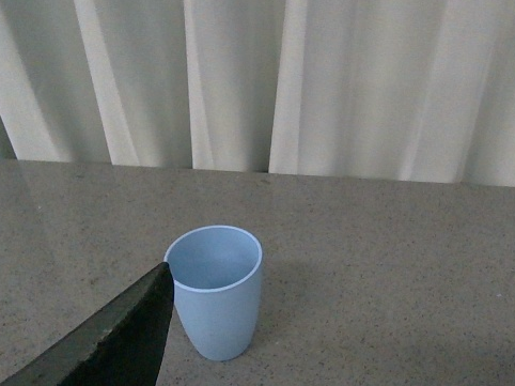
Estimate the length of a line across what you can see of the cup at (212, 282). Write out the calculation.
Physical span ≈ 11.6 cm
Endpoints: (212, 226), (212, 359)
Span in pixels = 359 - 226 = 133 px
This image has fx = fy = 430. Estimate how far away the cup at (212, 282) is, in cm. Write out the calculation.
Depth = focal length · physical span / span in pixels = 430 · 11.6 / 133 = 37.5 cm
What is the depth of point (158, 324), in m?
0.090
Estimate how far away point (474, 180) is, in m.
0.673
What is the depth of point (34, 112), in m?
0.625
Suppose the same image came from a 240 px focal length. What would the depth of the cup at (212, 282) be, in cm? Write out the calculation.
Depth = focal length · physical span / span in pixels = 240 · 11.6 / 133 = 20.9 cm
